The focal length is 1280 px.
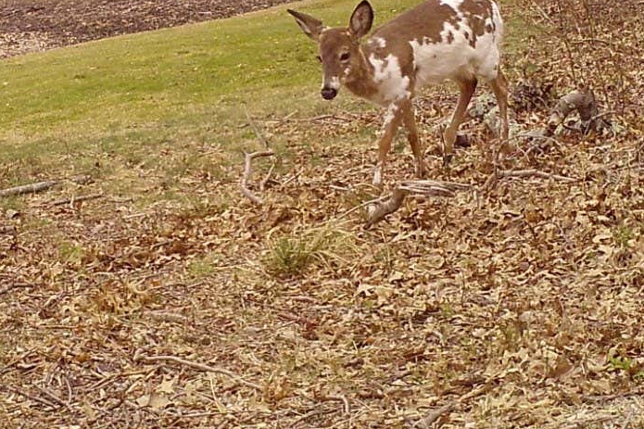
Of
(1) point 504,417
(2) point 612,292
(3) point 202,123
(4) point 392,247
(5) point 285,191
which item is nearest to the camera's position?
(1) point 504,417

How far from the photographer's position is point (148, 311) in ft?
26.5

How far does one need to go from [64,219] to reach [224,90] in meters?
6.15

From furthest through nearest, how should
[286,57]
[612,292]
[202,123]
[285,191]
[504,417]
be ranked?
[286,57], [202,123], [285,191], [612,292], [504,417]

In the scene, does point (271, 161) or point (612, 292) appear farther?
point (271, 161)

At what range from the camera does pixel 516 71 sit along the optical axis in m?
14.2

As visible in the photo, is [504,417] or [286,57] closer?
[504,417]

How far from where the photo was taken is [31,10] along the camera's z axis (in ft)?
102

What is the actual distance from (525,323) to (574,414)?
3.87ft

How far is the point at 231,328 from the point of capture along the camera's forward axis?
7.68 metres

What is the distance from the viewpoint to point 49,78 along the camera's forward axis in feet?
64.5

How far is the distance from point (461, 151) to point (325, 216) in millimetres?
1898

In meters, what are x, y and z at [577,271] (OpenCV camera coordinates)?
(1.52, 0.34, 7.68)

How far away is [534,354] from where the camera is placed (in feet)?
21.1

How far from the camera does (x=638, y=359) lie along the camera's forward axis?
621cm

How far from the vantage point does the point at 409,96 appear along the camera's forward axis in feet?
33.1

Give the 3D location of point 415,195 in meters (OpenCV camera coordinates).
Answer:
(0.70, -0.14, 9.54)

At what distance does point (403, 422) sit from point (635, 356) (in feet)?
3.97

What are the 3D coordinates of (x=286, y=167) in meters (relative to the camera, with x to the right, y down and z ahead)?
(-0.32, -0.43, 11.73)

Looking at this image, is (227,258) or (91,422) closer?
(91,422)

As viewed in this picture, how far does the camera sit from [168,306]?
818 cm

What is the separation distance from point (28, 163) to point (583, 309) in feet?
25.5

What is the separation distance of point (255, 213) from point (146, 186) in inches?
87.0
